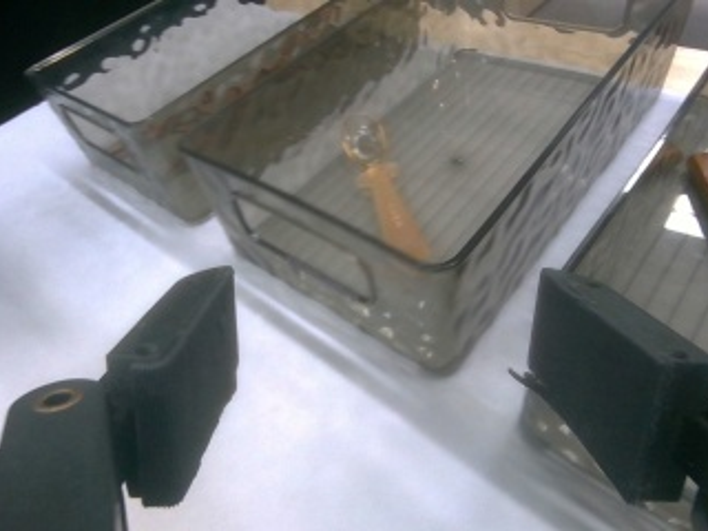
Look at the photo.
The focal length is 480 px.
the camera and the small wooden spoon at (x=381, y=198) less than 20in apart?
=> Yep
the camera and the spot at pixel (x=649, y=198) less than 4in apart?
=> Nope
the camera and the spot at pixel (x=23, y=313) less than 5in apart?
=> Nope
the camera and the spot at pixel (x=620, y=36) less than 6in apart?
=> Nope
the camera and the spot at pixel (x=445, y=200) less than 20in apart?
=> Yep
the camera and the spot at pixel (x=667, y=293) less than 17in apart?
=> Yep
